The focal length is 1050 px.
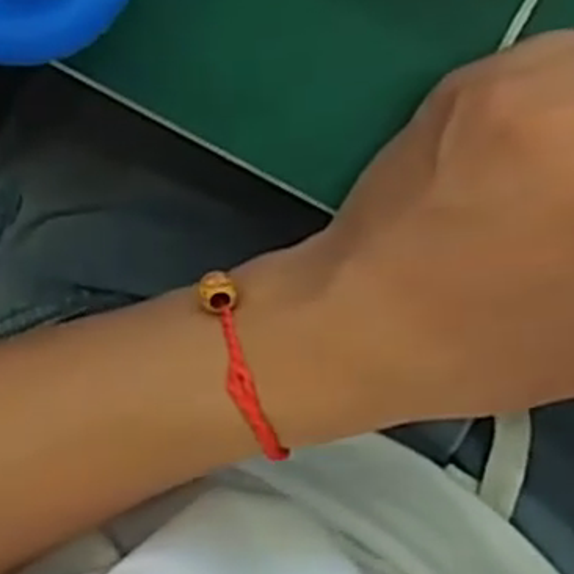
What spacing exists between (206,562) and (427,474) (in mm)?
112

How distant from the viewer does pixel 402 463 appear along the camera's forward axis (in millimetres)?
350

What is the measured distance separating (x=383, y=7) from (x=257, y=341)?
95 millimetres

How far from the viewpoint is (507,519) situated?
358 mm

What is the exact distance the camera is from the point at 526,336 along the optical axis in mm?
243

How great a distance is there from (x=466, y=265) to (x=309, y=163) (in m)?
0.071

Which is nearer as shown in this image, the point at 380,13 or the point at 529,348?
the point at 529,348

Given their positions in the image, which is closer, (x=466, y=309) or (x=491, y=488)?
(x=466, y=309)

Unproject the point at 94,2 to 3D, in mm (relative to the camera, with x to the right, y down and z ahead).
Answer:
(-45, -66, 240)

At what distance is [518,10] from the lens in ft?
0.903

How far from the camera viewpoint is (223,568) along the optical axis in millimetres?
260

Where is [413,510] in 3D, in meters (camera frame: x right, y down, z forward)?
(0.039, 0.071, 0.336)

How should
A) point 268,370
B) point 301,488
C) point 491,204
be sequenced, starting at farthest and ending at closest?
point 301,488 > point 268,370 > point 491,204

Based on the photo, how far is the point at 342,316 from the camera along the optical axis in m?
0.247

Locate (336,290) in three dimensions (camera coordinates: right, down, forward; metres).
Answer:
(0.011, 0.001, 0.248)

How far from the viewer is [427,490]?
1.137ft

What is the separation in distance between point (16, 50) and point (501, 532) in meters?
0.224

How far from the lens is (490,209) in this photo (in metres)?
0.229

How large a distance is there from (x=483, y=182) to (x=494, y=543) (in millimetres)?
161

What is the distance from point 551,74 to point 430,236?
0.047 metres

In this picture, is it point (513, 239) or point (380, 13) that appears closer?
point (513, 239)

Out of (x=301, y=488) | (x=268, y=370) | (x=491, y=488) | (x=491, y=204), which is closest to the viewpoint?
(x=491, y=204)

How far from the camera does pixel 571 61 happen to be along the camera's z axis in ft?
0.808
